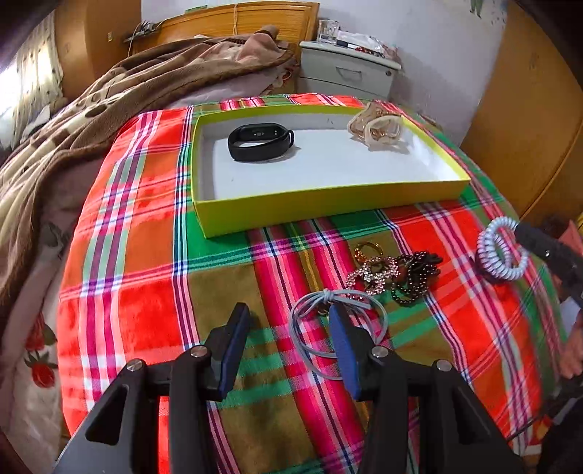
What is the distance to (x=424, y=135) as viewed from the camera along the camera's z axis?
0.747 ft

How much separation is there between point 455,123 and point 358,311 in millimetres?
1496

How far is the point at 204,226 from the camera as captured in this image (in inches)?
5.44

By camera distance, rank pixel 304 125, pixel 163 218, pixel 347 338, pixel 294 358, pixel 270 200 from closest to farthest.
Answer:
pixel 347 338
pixel 294 358
pixel 270 200
pixel 163 218
pixel 304 125

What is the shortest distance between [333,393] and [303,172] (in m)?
0.174

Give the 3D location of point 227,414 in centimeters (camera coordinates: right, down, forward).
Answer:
(-3.2, 8.6, 9.1)

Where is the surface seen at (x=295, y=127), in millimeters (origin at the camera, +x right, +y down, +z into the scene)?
(9, -148, 240)

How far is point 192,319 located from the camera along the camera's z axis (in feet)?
0.384

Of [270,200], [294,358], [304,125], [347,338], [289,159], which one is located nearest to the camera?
[347,338]

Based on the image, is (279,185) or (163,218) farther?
(279,185)

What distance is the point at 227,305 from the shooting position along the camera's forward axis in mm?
124

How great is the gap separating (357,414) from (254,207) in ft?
0.452

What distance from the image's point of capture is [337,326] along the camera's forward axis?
0.334ft

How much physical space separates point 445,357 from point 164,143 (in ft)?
1.096

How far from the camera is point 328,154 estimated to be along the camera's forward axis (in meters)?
0.214

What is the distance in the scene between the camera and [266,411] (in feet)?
0.310

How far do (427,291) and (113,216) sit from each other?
26.4 centimetres

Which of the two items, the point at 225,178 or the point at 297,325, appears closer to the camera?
the point at 297,325

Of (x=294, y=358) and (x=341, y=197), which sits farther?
(x=341, y=197)

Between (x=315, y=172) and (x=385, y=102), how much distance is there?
13.55 inches

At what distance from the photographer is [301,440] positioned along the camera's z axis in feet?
0.281

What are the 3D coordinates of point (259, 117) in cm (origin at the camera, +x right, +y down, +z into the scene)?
(-3.2, -15.0, 22.0)

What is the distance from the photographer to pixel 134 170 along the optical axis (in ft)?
0.605
